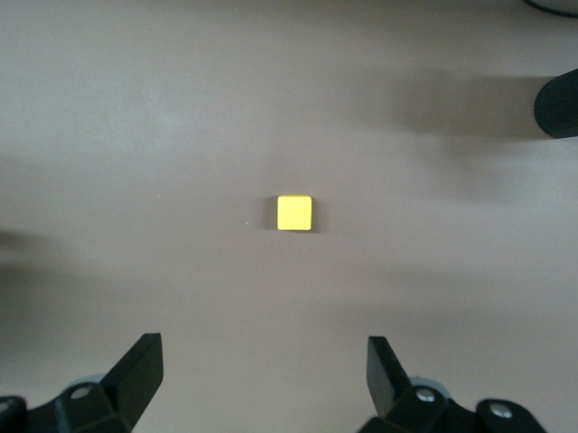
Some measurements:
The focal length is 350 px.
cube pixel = 293,213
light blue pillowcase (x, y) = Not found.
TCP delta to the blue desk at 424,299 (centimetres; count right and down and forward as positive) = Not found.
